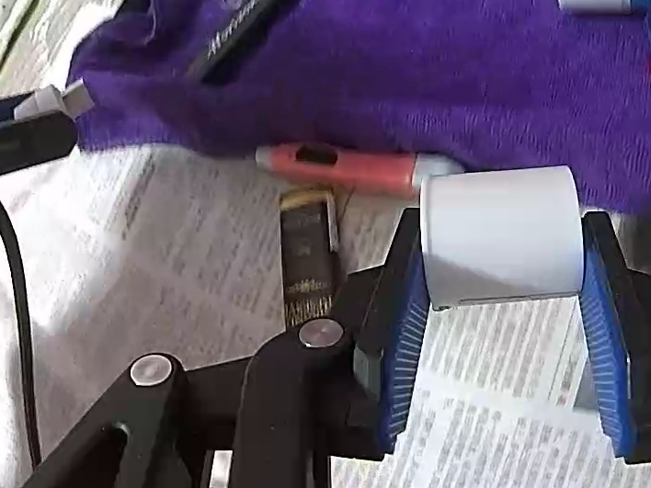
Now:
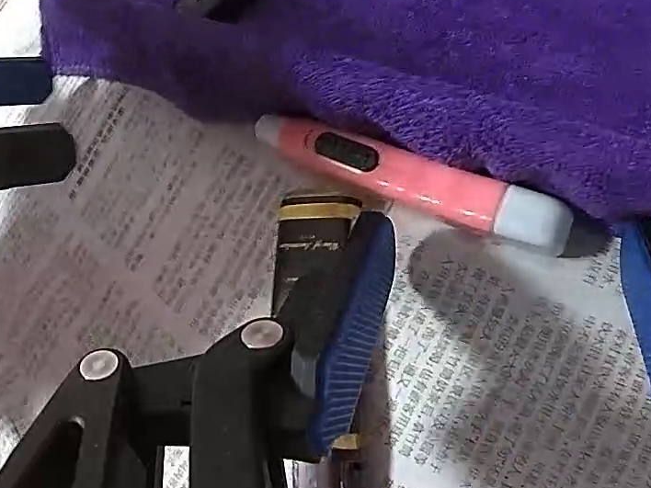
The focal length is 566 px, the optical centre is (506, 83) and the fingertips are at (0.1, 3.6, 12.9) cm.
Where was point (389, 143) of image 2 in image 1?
[345, 147]
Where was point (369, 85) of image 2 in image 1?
[327, 110]
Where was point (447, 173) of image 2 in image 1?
[383, 157]
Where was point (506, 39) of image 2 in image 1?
[415, 64]
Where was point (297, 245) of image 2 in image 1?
[292, 226]
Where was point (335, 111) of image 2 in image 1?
[305, 131]
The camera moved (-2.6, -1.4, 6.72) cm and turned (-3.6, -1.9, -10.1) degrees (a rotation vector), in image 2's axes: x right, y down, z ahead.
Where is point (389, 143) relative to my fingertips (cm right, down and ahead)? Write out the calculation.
Same point in image 1: (345, 147)
Lens distortion: small
Without the rotation = (345, 147) rotated by (3.6, 1.9, 10.1) degrees = (360, 84)
Parallax in y = 84 - 143 = -59 px
Pixels from centre = 84 - 83 = 1 px
Depth = (focal length · move down - pixels from centre · move ahead) / parallax = (566 · (-1.4) - 1 · 6.72) / (-59) = (-792.4 - 6.72) / (-59) = -799.12 / (-59) = 13.5 cm
Right of the camera = (x - centre x) · depth / focal length = (389 - 506) · 13.5 / 566 = -2.8 cm
Down from the camera = (y - centre y) · depth / focal length = (143 - 83) · 13.5 / 566 = 1.4 cm
Offset = (right, down, depth) - fingertips = (-2.8, 1.4, 13.5) - (0.1, 3.6, 12.9) = (-2.9, -2.2, 0.6) cm
Between the fingers? no
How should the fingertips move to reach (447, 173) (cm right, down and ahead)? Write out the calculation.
Same point in image 1: (383, 157)
Lens distortion: small
Without the rotation = (383, 157) rotated by (3.6, 1.9, 10.1) degrees = (395, 100)
Parallax in y = 100 - 173 = -73 px
Pixels from centre = 100 - 83 = 17 px
Depth = (focal length · move down - pixels from centre · move ahead) / parallax = (566 · (-1.4) - 17 · 6.72) / (-73) = (-792.4 - 114.24) / (-73) = -906.64 / (-73) = 12.4 cm
Right of the camera = (x - centre x) · depth / focal length = (447 - 506) · 12.4 / 566 = -1.3 cm
Down from the camera = (y - centre y) · depth / focal length = (173 - 83) · 12.4 / 566 = 2.0 cm
Offset = (right, down, depth) - fingertips = (-1.3, 2.0, 12.4) - (0.1, 3.6, 12.9) = (-1.4, -1.6, -0.5) cm
Between the fingers? maybe
